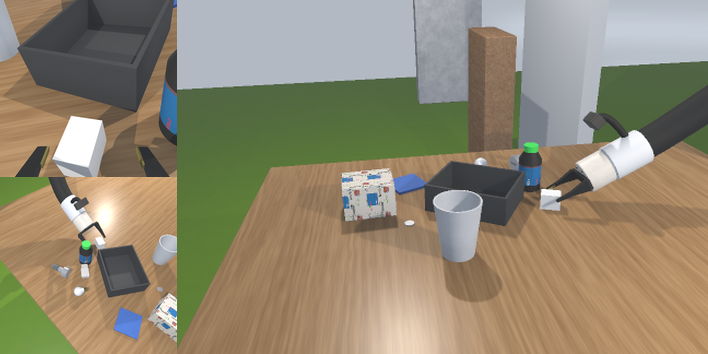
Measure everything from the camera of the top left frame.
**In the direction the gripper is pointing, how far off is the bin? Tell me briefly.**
171 mm or so.

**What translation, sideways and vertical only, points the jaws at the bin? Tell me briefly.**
14 mm to the right and 73 mm up should do it.

